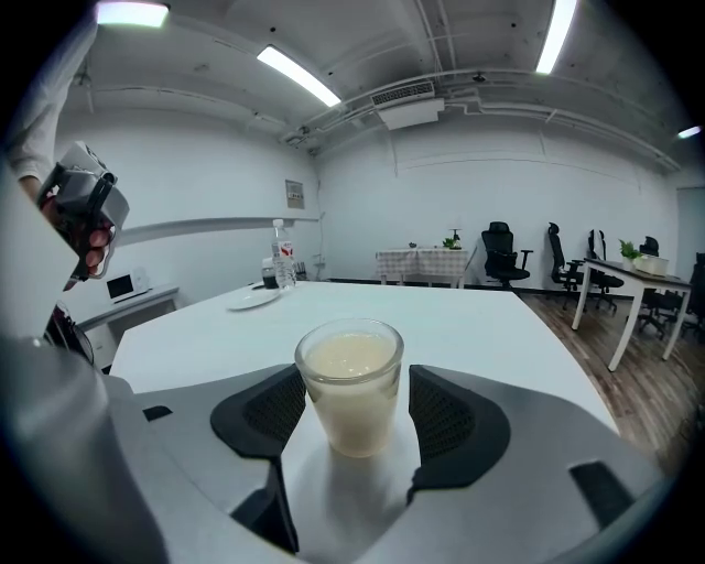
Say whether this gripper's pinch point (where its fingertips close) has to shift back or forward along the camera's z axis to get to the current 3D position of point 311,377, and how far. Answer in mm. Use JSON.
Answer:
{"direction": "back", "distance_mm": 38}

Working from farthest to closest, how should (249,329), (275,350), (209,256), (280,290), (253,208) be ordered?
1. (253,208)
2. (209,256)
3. (280,290)
4. (249,329)
5. (275,350)

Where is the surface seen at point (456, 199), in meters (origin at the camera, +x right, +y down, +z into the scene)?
(1.623, -1.339, 2.216)

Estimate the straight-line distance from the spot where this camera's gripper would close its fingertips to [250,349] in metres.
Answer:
0.18

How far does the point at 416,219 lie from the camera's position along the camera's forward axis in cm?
261.4

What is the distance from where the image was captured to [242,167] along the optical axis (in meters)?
1.98

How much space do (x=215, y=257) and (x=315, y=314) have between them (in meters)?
2.52

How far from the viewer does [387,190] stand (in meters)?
2.71

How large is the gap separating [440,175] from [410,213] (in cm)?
79.9

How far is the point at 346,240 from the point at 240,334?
3.28 m

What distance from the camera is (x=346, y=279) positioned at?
3.62 metres

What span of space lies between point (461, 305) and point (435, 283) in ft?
8.77

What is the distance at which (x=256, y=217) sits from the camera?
7.663ft

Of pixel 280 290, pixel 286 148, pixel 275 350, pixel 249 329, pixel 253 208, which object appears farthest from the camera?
pixel 286 148

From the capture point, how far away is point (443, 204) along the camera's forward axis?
2.34 m

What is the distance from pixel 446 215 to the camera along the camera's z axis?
7.737ft

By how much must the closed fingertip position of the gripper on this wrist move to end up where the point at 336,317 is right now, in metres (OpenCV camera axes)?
(-0.024, 0.007, 0.193)

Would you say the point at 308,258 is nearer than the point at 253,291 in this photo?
No

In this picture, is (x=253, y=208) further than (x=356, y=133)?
No

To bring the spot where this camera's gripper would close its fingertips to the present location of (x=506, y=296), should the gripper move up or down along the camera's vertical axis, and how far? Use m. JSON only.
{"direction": "up", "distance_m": 0.027}

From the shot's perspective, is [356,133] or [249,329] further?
[356,133]

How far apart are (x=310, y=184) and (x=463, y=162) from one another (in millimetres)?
2922

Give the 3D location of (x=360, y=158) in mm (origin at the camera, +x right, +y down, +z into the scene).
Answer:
(139, -2447, 2760)

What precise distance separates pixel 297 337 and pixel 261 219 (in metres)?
2.93

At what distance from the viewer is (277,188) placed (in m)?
2.56

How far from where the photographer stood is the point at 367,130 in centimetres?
245.4

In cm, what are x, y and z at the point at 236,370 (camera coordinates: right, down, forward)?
(-14.8, 10.9, 17.1)
